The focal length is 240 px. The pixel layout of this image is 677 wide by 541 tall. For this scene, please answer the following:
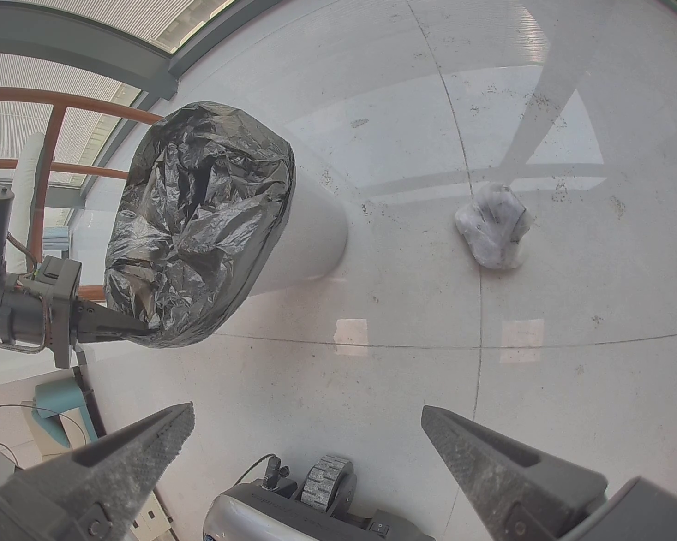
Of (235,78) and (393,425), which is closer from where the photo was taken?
(393,425)

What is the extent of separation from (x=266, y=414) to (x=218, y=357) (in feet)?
0.64

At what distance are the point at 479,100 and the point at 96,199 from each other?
188.3 cm

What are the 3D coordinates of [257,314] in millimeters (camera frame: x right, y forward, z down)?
(-179, 503, 95)

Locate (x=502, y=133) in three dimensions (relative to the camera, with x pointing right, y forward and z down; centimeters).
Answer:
(25.9, 31.4, -21.6)

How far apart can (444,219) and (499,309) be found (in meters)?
0.16

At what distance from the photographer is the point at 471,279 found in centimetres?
34.0

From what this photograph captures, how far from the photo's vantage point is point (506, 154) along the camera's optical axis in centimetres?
31.4

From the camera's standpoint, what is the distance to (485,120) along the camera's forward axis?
32.3cm

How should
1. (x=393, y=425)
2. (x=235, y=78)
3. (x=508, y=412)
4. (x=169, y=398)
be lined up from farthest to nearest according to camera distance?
1. (x=169, y=398)
2. (x=235, y=78)
3. (x=393, y=425)
4. (x=508, y=412)

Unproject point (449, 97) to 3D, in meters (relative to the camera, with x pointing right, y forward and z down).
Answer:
(0.191, 0.343, -0.290)

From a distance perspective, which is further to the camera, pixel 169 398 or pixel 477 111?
pixel 169 398

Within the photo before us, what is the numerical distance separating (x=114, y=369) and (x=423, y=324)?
5.603 ft

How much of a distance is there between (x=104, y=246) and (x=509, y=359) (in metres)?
1.68

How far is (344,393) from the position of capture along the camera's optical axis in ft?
1.38

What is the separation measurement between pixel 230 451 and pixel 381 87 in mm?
996

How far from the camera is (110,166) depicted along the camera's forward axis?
932 mm

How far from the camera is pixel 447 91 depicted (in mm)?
344

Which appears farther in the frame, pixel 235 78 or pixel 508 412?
pixel 235 78

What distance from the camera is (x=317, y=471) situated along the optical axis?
0.35m

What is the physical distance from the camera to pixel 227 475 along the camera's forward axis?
582 millimetres

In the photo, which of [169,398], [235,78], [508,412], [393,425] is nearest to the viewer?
[508,412]

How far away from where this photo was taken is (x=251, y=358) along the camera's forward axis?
51.1 cm
